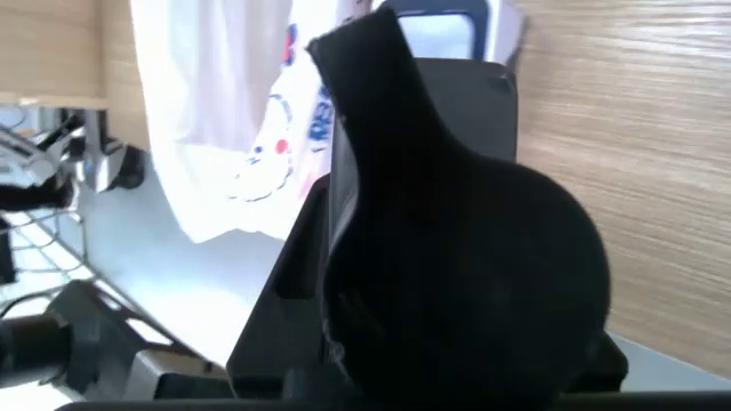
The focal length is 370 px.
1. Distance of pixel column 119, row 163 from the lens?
1.882m
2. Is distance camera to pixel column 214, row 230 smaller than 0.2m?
nope
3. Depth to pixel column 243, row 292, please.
1.713m
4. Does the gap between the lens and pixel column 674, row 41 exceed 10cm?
yep
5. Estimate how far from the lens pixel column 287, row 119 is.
0.305m
